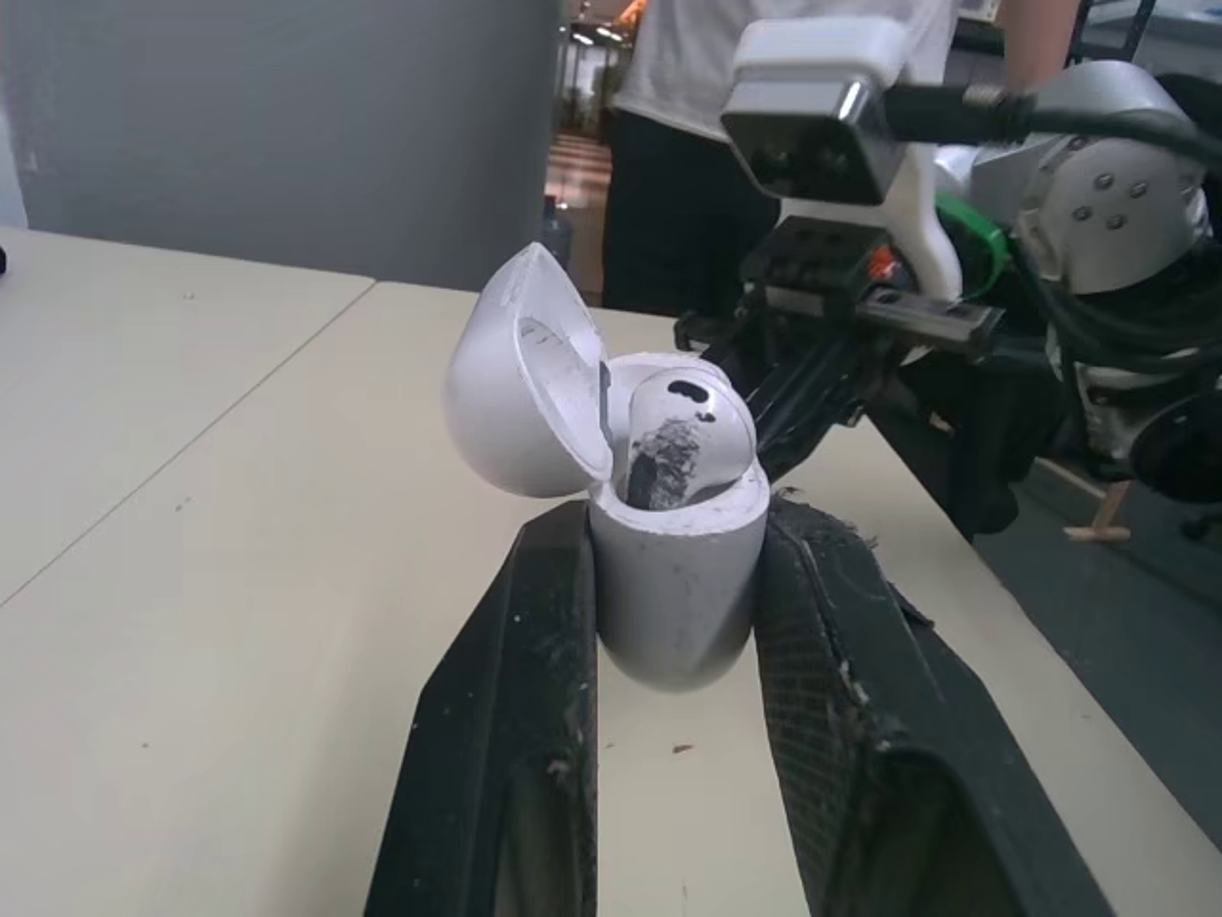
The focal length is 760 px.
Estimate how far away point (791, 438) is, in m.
0.205
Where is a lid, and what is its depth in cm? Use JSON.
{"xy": [527, 373], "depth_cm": 8.0}
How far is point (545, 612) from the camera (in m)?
0.070
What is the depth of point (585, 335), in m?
0.092
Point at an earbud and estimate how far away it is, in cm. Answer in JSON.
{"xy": [690, 421], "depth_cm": 8.4}
